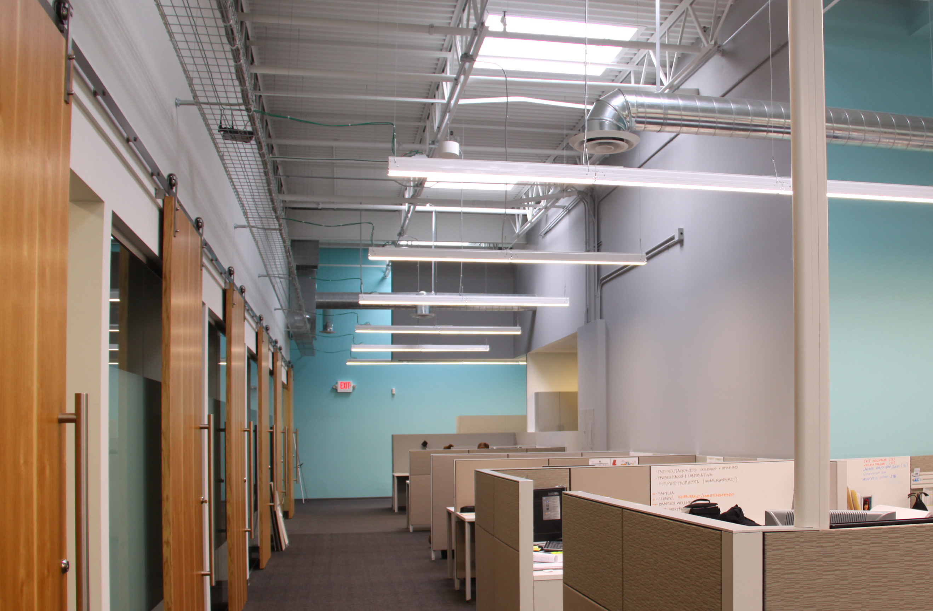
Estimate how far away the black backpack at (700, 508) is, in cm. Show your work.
Opposite edges: (685, 507), (720, 514)
Physical span ≈ 21.7 cm
Apparent span = √((720 − 685)² + (514 − 507)²) = 36 px
Focal length ≈ 690 px
Depth = focal length × physical span / apparent span = 690 × 21.7 / 36 = 415.9 cm
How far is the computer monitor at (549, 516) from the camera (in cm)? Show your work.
Opposite edges: (549, 488), (549, 540)
Physical span ≈ 34.3 cm
Apparent span = 540 − 488 = 52 px
Depth = focal length × physical span / apparent span = 690 × 34.3 / 52 = 455.1 cm
